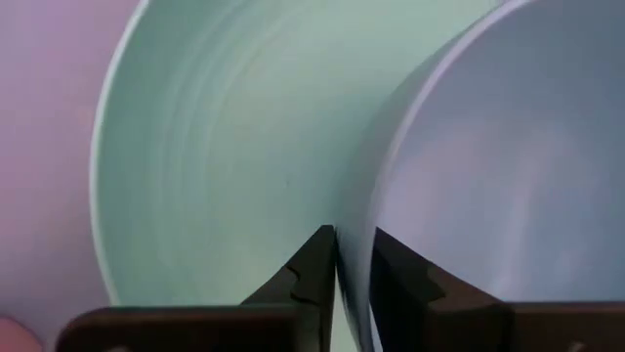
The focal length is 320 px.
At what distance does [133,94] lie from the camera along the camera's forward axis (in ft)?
0.395

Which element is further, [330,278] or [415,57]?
[415,57]

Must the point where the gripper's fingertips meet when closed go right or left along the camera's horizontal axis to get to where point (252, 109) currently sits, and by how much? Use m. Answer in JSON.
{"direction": "left", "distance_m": 0.036}

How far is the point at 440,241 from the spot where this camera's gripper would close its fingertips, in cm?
5.2

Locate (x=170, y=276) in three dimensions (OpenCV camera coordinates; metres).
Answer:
(-0.058, 0.039, 0.126)

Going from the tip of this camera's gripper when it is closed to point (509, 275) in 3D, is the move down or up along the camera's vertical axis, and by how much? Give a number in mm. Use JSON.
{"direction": "down", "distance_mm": 23}

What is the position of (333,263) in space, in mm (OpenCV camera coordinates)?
(5, 23, 87)

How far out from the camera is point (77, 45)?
4.64 inches

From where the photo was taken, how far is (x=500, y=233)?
0.452ft

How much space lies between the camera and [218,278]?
0.436 ft

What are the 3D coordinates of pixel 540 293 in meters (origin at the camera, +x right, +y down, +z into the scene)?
(0.100, 0.050, 0.138)

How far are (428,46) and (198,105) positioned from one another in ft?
0.357

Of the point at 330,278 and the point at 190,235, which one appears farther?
the point at 190,235

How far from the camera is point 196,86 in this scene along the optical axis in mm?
126

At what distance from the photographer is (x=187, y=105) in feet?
0.412

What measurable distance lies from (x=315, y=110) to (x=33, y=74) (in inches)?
4.20

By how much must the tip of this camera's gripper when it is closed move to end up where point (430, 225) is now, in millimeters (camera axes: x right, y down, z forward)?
(39, 1, 26)

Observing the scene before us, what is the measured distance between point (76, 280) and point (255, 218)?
0.248 feet

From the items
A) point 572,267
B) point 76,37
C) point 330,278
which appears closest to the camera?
point 330,278

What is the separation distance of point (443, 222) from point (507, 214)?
0.094 feet

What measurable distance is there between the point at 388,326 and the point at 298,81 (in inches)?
3.91

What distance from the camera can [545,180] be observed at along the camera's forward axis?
134 millimetres

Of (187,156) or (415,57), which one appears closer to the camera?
(187,156)

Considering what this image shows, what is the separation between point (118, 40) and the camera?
0.121 m

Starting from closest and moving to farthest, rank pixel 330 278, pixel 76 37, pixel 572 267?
pixel 330 278 < pixel 76 37 < pixel 572 267

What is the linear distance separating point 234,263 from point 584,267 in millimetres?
153

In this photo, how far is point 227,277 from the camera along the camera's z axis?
13.4 centimetres
